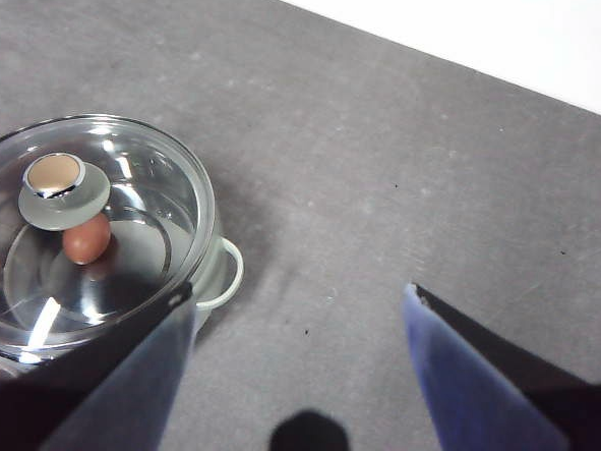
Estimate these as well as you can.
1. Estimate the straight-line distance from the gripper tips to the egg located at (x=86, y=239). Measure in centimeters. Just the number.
37.6
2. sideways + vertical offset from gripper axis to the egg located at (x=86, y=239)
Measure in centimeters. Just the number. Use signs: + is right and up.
-20.8, -12.0
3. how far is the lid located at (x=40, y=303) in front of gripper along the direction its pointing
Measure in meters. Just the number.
0.270
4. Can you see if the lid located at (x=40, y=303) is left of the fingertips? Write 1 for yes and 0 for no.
1
